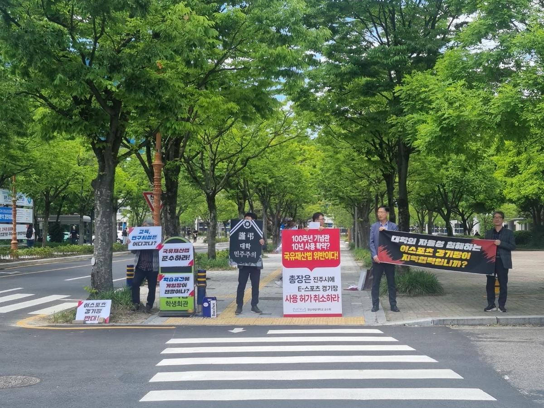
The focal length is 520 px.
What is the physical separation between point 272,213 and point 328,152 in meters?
23.5

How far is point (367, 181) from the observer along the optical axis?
26312 mm

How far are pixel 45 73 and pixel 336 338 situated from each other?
6.98 meters

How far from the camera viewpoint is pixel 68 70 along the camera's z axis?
939cm

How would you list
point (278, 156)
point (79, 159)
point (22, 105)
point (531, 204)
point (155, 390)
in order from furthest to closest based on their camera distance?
point (531, 204) → point (79, 159) → point (278, 156) → point (22, 105) → point (155, 390)

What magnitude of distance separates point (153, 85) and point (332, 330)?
5.62 metres

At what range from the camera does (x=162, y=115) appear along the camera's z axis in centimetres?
1056

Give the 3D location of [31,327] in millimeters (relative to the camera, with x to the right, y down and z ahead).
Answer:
(-4438, 2280, 9602)

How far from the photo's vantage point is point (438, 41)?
1368 centimetres

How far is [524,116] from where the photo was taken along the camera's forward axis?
909 centimetres

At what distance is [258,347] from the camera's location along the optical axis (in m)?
7.65

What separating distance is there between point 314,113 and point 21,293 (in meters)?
10.2

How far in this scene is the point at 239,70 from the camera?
41.2 ft

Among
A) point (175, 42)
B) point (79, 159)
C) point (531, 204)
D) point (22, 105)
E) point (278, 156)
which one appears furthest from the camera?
point (531, 204)

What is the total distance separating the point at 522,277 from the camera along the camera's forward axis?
58.9 ft

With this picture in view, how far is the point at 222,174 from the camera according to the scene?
27.8m

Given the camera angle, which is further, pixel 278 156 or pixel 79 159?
pixel 79 159

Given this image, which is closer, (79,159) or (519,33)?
(519,33)

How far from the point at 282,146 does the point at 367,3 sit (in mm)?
13087

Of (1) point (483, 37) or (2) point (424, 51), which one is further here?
(2) point (424, 51)

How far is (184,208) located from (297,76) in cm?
4149

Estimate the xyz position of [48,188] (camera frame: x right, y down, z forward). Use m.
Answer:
(-13.86, -0.99, 32.25)

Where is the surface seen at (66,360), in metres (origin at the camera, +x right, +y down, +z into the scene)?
(-2.74, 2.09, 6.95)
